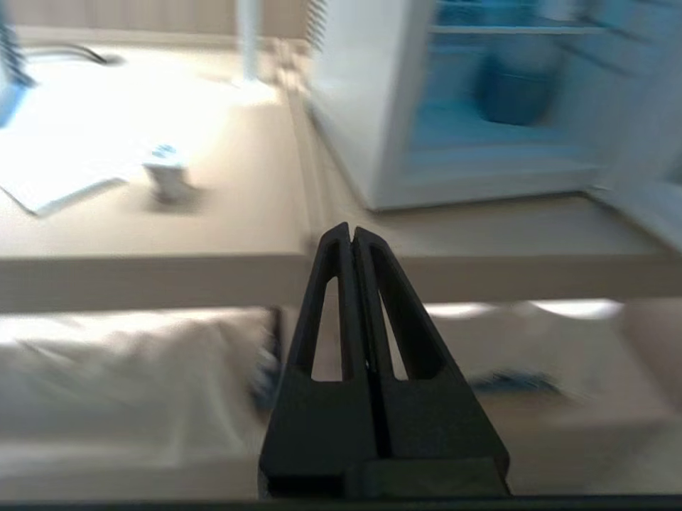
Prompt: Find the distance between pixel x=635, y=314 and the camera.
Response: 113.5 cm

Prompt: Is the cup at x=167, y=173 farther from the camera than pixel x=595, y=25?
Response: no

Prompt: Where along the depth axis is pixel x=467, y=59, counting from the camera?
Response: 71.9 cm

Prompt: How far is pixel x=224, y=211 from where the picture was taken?
Response: 57.2 cm

